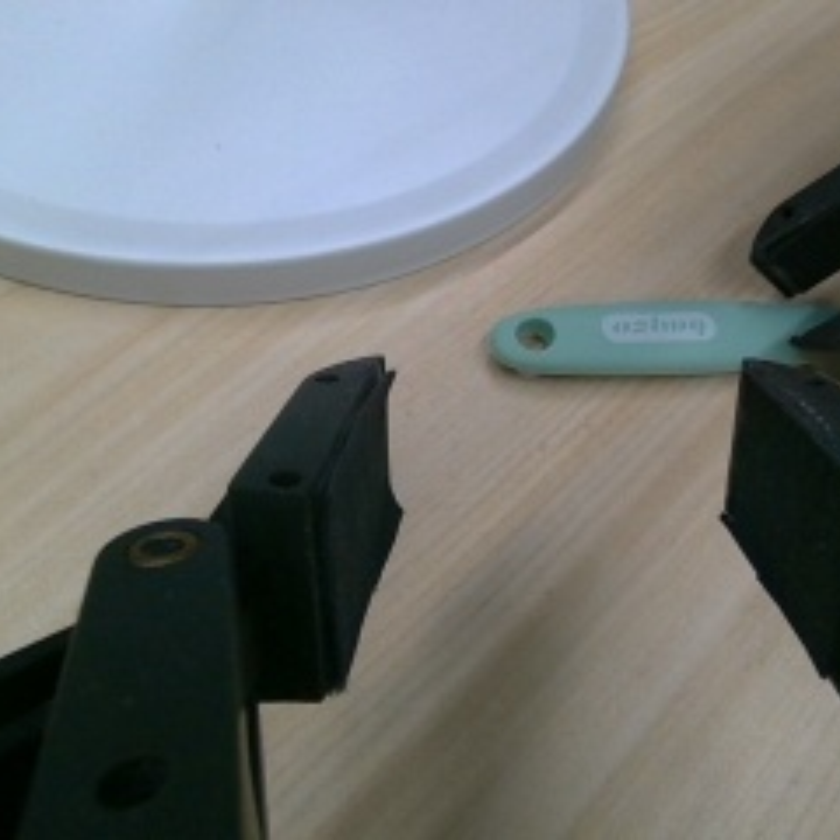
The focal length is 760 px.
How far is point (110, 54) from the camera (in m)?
0.17
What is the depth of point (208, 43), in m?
0.18
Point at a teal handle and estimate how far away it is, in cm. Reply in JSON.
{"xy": [656, 337], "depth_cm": 15.5}
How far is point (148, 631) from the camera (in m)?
0.06
